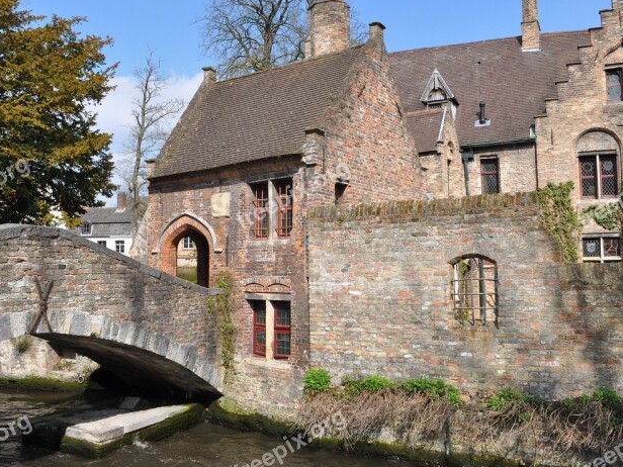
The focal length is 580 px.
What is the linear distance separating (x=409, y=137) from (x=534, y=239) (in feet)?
22.8

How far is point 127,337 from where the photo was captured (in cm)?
1181

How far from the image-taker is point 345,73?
14867 mm

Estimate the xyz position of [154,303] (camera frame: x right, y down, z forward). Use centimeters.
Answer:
(-337, 150, 1249)

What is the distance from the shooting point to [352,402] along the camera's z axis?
12.0m

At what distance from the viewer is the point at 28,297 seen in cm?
998

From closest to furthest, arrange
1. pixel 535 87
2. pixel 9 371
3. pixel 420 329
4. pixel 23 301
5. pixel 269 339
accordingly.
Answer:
1. pixel 23 301
2. pixel 420 329
3. pixel 269 339
4. pixel 9 371
5. pixel 535 87

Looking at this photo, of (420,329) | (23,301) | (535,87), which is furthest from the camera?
(535,87)

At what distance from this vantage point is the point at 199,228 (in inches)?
610

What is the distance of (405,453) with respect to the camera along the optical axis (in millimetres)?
11539

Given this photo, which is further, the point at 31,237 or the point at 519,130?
the point at 519,130

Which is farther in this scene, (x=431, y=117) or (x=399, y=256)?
(x=431, y=117)

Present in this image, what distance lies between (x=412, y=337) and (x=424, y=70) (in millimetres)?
17168

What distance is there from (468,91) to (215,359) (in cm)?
1590

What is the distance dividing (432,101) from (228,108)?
8.64 meters

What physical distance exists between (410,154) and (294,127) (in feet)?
13.4

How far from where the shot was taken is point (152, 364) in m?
14.4

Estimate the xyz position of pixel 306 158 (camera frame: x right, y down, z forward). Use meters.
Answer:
(-0.10, -1.71, 13.15)

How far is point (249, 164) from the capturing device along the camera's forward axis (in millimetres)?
14303

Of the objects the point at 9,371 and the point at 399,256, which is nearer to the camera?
the point at 399,256

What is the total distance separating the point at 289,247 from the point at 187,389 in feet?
16.7

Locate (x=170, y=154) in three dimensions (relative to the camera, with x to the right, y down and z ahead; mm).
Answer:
(-4101, -2311, 16909)

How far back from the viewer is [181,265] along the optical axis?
36.7 meters
